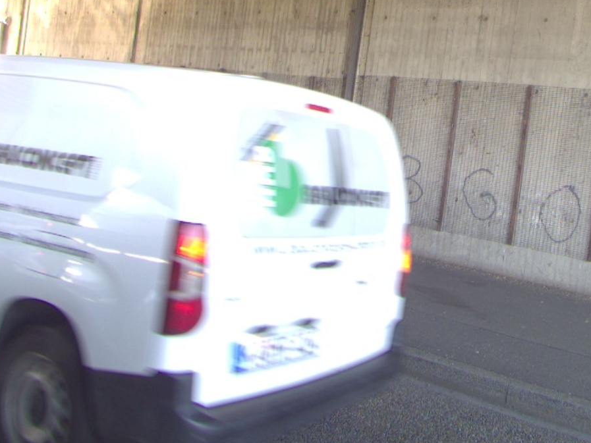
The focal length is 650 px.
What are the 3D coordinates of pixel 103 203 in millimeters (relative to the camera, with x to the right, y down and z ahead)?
(-761, -76, 2849)

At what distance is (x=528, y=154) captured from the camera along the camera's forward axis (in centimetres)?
792

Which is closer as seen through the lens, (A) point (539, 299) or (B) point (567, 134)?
(A) point (539, 299)

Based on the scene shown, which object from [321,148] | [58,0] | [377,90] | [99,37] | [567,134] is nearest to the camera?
[321,148]

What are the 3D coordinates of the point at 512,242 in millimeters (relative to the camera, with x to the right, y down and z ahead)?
(2781, 272, 8044)

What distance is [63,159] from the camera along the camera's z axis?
3.06 meters

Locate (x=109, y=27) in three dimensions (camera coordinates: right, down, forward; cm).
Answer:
(-369, -381, 1392)

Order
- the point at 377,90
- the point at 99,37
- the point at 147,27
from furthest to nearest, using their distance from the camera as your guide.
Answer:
the point at 99,37
the point at 147,27
the point at 377,90

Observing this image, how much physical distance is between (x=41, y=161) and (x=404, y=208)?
175 cm

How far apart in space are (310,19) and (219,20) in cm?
214

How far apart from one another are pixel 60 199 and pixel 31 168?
31cm

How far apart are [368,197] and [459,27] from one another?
6.26m

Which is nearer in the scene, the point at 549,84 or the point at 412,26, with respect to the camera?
the point at 549,84

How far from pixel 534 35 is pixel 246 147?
21.3 ft

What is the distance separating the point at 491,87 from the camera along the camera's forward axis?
8.23 m

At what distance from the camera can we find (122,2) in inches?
537

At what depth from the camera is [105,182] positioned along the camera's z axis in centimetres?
285

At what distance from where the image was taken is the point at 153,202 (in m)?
2.63

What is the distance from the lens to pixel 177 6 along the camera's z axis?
41.1 ft

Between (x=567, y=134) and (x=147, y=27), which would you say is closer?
(x=567, y=134)

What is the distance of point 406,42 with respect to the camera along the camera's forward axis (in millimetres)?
9155

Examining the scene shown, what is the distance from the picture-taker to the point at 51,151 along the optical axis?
3.10 meters

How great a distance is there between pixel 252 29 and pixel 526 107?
520 cm
